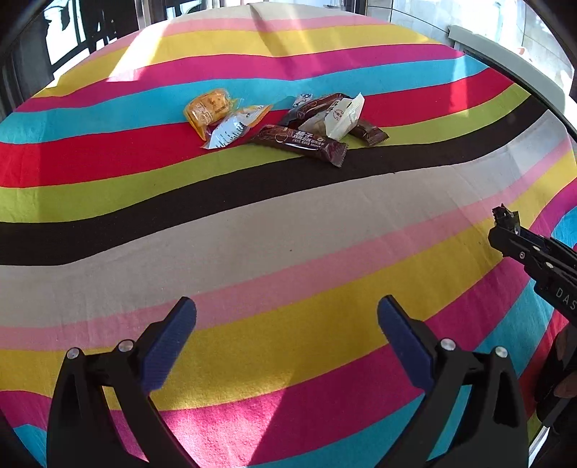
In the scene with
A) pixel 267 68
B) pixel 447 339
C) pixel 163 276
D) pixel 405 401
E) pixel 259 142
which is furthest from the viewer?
pixel 267 68

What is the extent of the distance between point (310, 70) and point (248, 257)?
0.306 m

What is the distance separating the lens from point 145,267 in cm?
13.8

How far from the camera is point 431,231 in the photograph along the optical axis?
0.156 metres

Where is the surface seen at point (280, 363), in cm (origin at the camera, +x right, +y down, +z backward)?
(-0.4, 6.9, -10.7)

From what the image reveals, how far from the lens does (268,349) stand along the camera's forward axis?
4.38 inches

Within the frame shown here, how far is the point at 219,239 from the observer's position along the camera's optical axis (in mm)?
151

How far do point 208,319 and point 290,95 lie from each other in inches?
11.67

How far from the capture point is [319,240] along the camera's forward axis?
0.496ft

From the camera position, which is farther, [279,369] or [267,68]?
[267,68]

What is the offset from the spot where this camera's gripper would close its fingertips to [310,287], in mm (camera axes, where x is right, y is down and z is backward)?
(14, -4, -2)

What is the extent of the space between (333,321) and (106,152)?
0.278 metres

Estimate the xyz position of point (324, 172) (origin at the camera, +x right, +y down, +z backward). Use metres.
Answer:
(0.033, -0.058, -0.191)

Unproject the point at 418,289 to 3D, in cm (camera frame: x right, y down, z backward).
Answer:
(8.9, 3.6, -12.9)

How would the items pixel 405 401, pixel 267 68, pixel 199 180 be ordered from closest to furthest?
pixel 405 401
pixel 199 180
pixel 267 68

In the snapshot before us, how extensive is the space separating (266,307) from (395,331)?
7.3cm

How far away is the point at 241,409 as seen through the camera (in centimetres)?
9.1

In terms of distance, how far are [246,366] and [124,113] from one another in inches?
11.83

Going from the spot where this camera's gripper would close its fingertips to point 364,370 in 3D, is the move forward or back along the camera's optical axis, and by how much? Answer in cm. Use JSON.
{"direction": "back", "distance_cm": 2.8}

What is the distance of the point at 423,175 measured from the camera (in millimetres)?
197

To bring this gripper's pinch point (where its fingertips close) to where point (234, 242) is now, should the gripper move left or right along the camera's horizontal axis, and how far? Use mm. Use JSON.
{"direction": "left", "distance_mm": 36}

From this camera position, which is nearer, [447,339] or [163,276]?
[447,339]

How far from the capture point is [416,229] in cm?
15.7

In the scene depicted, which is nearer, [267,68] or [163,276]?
[163,276]

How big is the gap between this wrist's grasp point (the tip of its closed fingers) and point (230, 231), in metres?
0.061

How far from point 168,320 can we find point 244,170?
148 millimetres

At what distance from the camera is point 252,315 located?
0.402ft
